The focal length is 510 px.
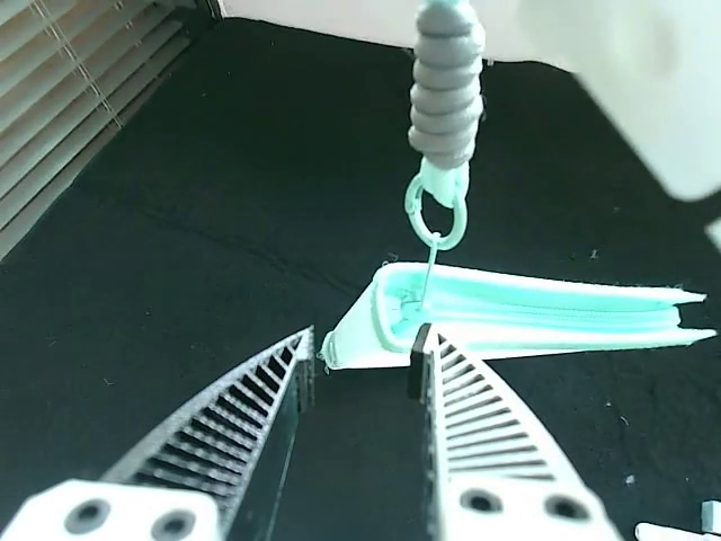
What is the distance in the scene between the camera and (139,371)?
0.417 metres

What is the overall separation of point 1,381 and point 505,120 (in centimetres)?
52.2

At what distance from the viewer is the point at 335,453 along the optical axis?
0.369m

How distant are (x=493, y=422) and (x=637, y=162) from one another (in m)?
0.455

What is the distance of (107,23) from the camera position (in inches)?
23.55

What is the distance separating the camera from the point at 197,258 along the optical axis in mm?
472

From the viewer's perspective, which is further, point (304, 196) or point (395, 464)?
point (304, 196)

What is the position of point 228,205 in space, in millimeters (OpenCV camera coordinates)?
(-131, -60, 504)

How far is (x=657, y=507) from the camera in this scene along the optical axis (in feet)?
1.069

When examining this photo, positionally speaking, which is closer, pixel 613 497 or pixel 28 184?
pixel 613 497

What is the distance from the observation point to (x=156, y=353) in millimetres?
425

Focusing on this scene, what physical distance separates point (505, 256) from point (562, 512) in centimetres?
37.1

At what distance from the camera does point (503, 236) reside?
1.454 feet

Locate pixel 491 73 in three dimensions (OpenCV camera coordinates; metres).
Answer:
(0.144, -0.210, 0.558)

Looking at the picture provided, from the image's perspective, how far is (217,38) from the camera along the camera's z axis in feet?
2.176

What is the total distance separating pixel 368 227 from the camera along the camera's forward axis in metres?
0.462

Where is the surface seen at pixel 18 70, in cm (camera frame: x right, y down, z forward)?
(-34.7, -19.9, 51.6)

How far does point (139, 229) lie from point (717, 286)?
507mm

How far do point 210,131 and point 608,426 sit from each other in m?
0.481

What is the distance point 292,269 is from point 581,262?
24.5 centimetres

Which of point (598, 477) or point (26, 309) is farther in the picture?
point (26, 309)
